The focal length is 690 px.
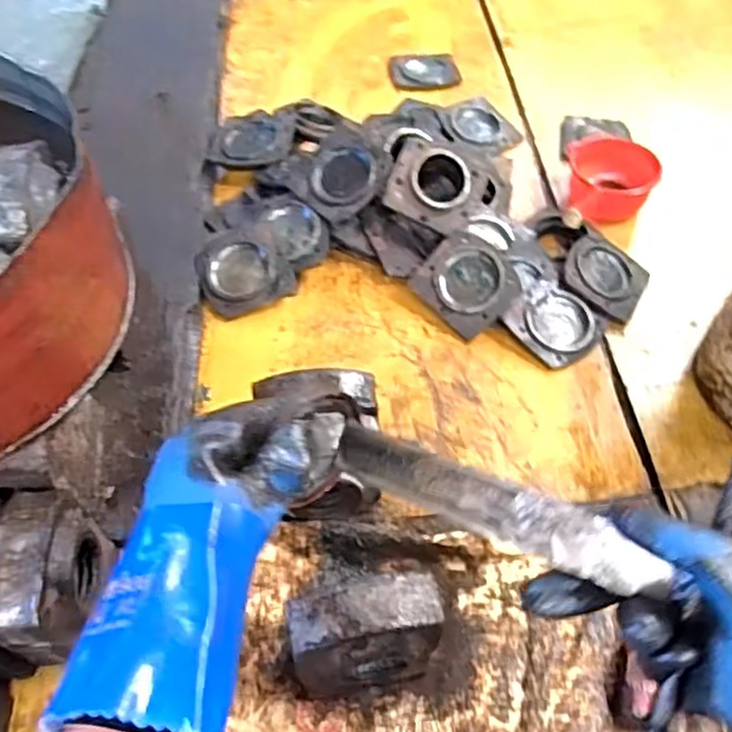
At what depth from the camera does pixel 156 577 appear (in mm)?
328

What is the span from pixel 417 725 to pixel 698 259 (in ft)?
2.950

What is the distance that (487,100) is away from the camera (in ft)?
4.642

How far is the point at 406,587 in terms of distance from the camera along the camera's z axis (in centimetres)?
67.5

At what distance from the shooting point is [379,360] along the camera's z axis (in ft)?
3.448

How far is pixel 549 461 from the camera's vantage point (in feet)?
3.057

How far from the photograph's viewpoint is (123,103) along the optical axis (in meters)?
1.423

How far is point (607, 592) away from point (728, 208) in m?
1.111

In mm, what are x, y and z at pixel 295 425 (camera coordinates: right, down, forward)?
(-43, 38, 432)

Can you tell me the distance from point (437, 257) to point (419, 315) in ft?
0.314

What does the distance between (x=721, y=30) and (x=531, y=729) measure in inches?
62.98

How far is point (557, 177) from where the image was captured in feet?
4.230

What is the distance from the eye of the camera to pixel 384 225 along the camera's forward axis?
1.169m

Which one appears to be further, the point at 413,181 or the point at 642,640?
the point at 413,181

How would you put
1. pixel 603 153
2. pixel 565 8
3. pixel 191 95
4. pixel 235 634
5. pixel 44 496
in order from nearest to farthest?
pixel 235 634 < pixel 44 496 < pixel 603 153 < pixel 191 95 < pixel 565 8

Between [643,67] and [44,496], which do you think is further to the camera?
[643,67]

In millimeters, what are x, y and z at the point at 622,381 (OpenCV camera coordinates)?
(381, 23, 996)

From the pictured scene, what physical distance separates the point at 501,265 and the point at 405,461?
70.7cm

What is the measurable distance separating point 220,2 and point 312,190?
846mm

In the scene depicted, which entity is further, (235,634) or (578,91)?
(578,91)

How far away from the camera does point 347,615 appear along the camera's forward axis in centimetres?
64.9

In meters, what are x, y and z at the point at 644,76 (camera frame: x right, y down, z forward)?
(0.623, -0.643, 1.540)

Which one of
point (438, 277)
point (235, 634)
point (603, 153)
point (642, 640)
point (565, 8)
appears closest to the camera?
point (642, 640)
